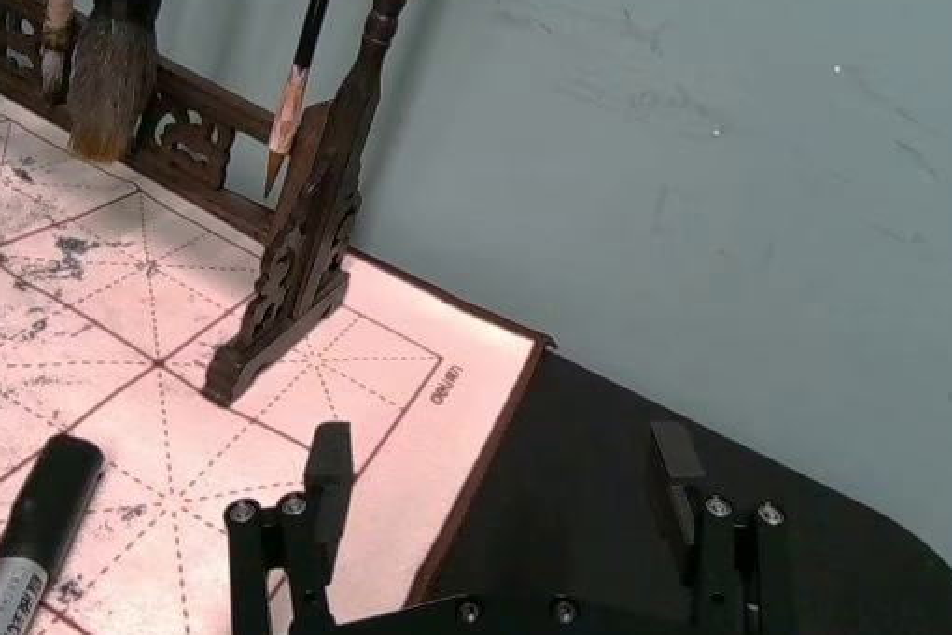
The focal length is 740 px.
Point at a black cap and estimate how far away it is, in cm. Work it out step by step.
Position in the image: (49, 507)
Edges: (20, 492), (81, 519)
Size in the image = √((81 - 20)² + (519 - 492)²) = 67 px
True size ≈ 2.1 cm
Distance from the camera = focal length · true size / size in the image = 740 · 2.1 / 67 = 23.2 cm
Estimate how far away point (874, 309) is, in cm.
38.4
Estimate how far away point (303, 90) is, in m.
0.298
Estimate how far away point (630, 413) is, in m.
0.400
